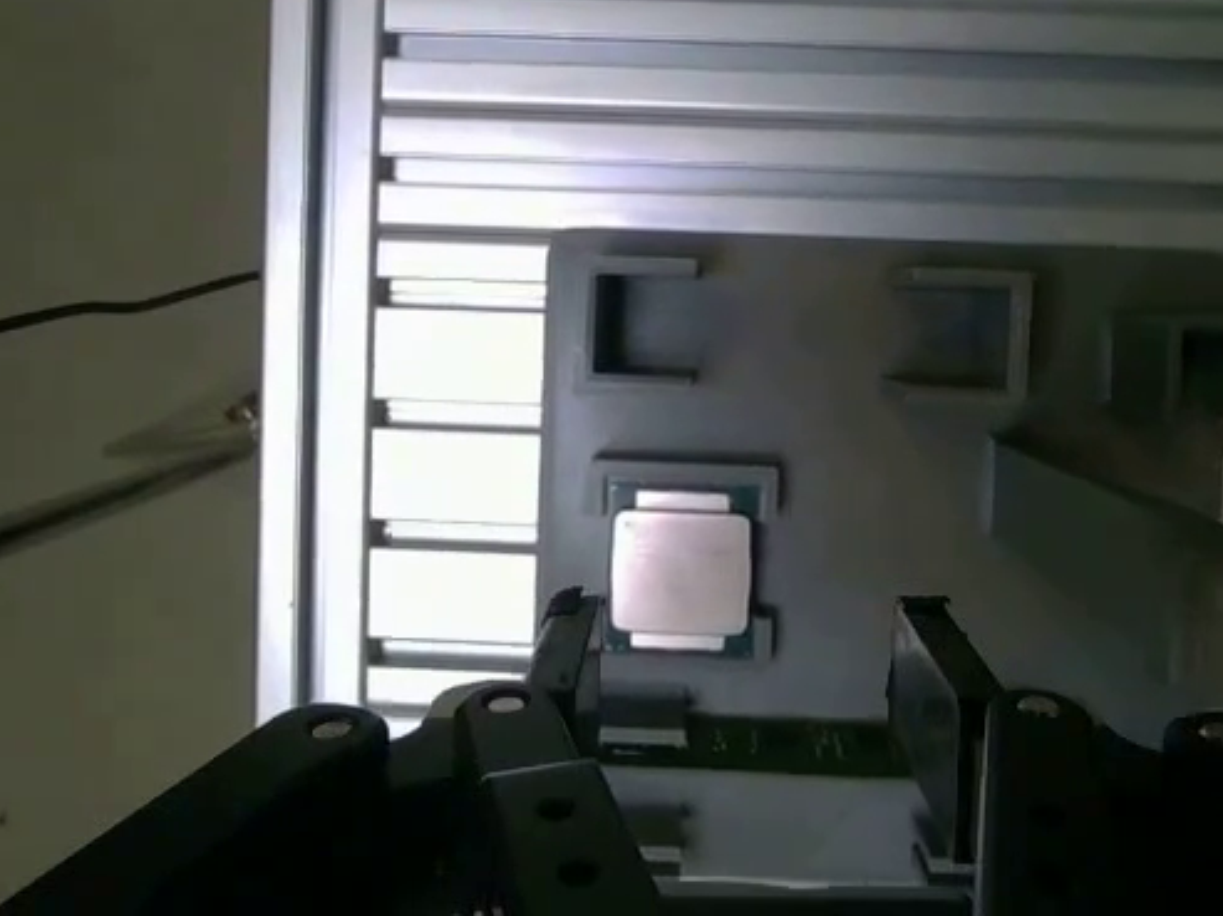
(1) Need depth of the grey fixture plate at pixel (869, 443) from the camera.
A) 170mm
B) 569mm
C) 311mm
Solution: C) 311mm
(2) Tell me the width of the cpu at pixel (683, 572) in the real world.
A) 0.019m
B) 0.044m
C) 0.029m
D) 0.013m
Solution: B) 0.044m
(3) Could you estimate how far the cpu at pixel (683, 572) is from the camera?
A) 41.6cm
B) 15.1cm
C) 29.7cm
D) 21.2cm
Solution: C) 29.7cm
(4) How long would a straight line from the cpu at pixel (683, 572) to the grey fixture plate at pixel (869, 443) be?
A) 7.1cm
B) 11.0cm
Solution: A) 7.1cm
